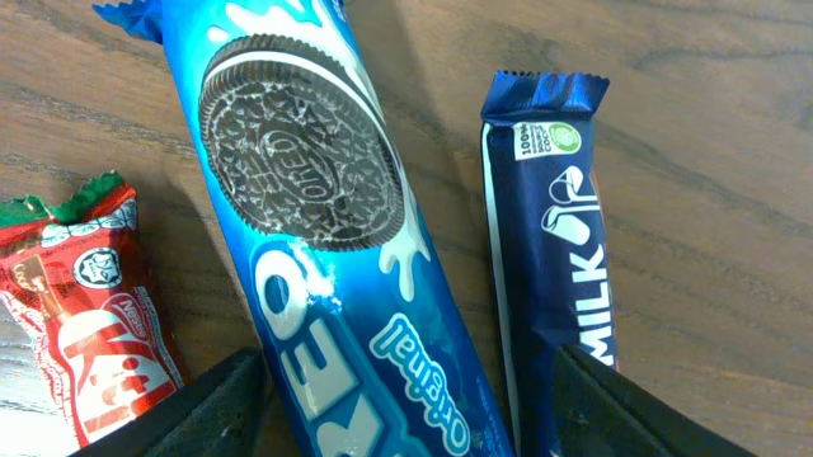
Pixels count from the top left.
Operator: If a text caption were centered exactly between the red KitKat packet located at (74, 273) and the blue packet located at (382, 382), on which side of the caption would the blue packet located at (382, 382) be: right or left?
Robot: right
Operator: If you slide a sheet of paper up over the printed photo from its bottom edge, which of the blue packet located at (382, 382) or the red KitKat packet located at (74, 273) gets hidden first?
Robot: the blue packet
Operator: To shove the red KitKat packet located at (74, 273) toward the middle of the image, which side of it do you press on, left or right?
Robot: left
